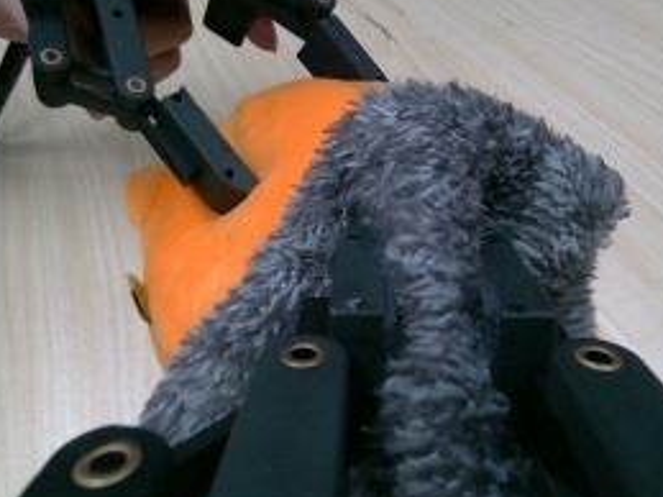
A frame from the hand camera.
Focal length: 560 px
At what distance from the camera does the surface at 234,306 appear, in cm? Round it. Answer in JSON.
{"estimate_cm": 9}
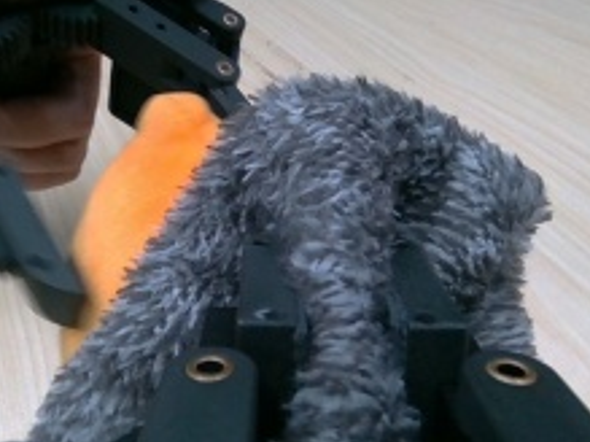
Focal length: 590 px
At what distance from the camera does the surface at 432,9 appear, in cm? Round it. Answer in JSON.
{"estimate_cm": 51}
